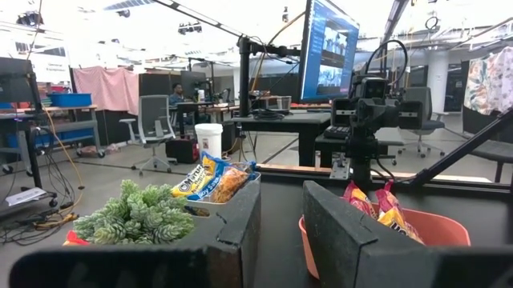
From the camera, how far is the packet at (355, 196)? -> I'd estimate 38.9 cm.
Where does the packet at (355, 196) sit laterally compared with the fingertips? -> Something like 13.4 cm right.
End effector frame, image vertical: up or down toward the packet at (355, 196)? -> Shift down.
